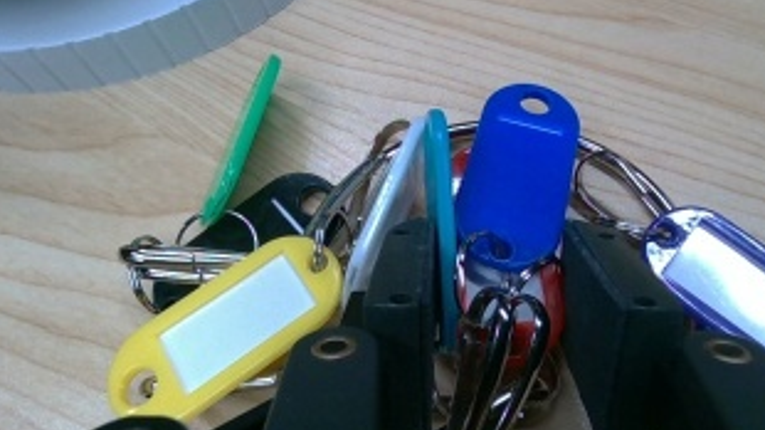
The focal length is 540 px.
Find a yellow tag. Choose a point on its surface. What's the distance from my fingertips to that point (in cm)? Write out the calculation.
Where the fingertips would meet: pixel (497, 278), depth ≈ 11.2 cm
Yellow tag: pixel (223, 322), depth ≈ 9.3 cm
Ahead = object depth − fingertip depth = 9.3 − 11.2 = -1.9 cm
Right of the fingertips ≈ -4.9 cm
Down from the fingertips ≈ 0.7 cm
Distance = √(ahead² + right² + down²) = √((-1.9)² + (-4.9)² + 0.7²) = 5.3 cm
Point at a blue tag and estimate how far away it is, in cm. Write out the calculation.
Position in the image: (521, 174)
Edges: (468, 167), (569, 187)
Apparent span = √((569 − 468)² + (187 − 167)²) = 103 px
True span ≈ 1.8 cm
Depth = focal length × true span / apparent span = 540 × 1.8 / 103 = 9.4 cm
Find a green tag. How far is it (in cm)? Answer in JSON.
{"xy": [240, 137], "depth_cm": 12.9}
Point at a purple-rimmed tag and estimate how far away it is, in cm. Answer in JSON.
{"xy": [753, 295], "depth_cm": 10.5}
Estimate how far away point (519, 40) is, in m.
0.150
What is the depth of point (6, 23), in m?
0.142
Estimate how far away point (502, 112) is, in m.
0.094
